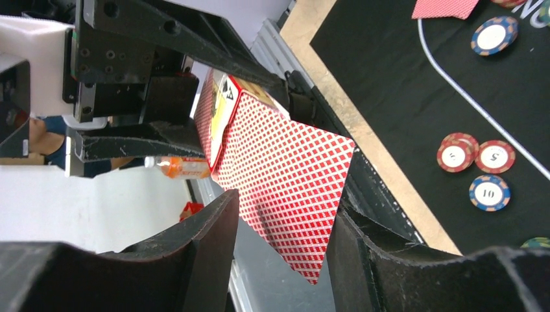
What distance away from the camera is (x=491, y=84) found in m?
0.340

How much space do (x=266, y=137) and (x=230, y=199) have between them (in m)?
0.040

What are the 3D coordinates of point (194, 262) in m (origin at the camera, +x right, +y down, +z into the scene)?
(-0.023, 0.028, 0.077)

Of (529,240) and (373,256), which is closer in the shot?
(373,256)

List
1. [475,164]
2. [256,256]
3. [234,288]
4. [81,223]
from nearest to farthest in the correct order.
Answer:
[475,164]
[256,256]
[234,288]
[81,223]

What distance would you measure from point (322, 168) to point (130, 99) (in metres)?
0.178

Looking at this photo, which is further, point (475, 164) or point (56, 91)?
point (475, 164)

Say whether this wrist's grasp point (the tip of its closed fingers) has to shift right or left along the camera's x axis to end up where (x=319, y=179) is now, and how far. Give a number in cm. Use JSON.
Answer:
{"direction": "right", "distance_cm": 1.9}

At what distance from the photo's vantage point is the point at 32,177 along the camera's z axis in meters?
2.294

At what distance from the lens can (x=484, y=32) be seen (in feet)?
1.088

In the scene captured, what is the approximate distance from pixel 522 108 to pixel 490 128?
3.7cm

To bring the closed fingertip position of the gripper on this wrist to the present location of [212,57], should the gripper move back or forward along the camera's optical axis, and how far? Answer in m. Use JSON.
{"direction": "forward", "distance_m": 0.037}

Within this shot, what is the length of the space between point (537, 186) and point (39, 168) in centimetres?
311.3

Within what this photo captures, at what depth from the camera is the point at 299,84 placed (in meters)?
0.601

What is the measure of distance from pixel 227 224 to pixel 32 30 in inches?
6.12

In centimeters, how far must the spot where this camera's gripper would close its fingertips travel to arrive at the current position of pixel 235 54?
11.9

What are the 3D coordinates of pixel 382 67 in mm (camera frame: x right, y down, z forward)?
(166, -149, 456)

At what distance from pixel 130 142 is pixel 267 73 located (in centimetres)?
11.4

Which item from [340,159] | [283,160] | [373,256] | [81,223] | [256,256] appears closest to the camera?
[373,256]

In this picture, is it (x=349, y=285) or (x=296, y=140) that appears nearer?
(x=349, y=285)

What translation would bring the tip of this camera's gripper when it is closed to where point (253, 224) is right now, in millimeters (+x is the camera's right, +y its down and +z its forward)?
(-13, 10, 10)

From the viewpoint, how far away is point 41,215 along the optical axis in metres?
2.132

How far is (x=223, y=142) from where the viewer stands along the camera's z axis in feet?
0.625

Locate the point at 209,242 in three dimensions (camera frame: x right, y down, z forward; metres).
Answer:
(-0.023, 0.027, 0.091)

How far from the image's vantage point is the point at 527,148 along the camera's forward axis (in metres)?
0.313

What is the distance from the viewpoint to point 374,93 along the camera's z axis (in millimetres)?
467

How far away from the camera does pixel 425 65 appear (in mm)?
402
